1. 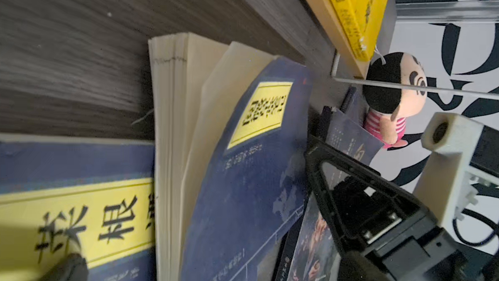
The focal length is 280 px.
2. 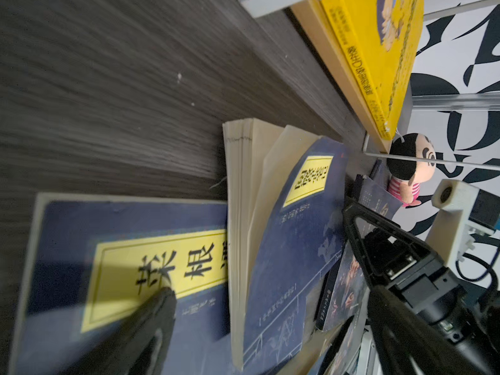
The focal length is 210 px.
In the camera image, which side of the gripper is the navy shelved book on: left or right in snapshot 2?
Left
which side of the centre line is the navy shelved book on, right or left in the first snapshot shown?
Left
